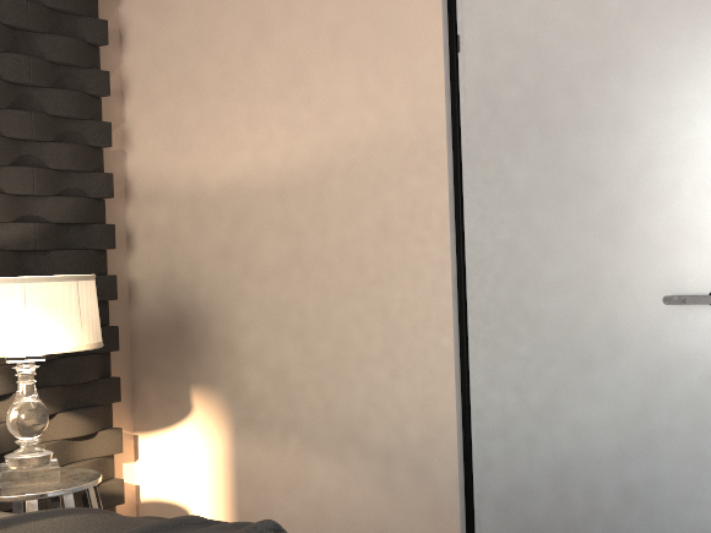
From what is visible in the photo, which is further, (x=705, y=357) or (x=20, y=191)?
(x=20, y=191)

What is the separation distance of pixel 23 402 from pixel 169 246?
1.14 metres

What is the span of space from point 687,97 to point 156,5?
2171 millimetres

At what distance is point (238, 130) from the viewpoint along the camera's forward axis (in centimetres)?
415

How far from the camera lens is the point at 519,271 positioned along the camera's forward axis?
3608 mm

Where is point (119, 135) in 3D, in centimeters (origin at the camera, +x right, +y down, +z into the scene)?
(-96, -53, 445)

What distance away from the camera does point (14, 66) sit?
3882 mm

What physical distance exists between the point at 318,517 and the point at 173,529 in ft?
6.48

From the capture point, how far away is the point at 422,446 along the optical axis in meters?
3.76

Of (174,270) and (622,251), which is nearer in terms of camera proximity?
(622,251)

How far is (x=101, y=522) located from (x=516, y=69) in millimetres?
2134

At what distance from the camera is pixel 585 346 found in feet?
11.5

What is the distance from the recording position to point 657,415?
3370 mm

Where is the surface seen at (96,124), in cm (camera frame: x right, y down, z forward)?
(-100, -55, 422)

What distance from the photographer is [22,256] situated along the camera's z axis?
12.9ft

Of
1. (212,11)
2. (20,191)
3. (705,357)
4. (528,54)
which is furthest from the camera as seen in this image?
(212,11)

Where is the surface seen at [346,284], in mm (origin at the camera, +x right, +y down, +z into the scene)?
(-32, 66, 3909)

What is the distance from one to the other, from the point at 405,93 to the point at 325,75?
0.34 metres

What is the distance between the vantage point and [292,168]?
402 centimetres

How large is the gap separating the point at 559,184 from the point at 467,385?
30.0 inches

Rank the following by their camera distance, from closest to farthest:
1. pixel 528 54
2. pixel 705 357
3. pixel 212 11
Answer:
pixel 705 357 < pixel 528 54 < pixel 212 11

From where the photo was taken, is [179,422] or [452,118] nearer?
[452,118]

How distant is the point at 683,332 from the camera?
3.32 meters
